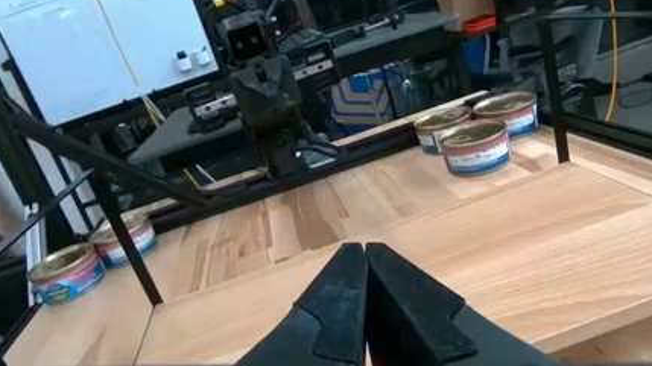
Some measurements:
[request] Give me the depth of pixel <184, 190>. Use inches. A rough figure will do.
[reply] Roughly 30 inches.
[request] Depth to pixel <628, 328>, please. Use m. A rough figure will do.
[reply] Roughly 0.32 metres.
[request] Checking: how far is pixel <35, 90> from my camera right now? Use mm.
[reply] Roughly 2865 millimetres.
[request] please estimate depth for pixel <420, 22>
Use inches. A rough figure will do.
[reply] Roughly 43 inches.
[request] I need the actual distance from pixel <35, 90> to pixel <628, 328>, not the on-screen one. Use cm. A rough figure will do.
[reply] Roughly 324 centimetres.
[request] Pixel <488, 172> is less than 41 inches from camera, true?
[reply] Yes.
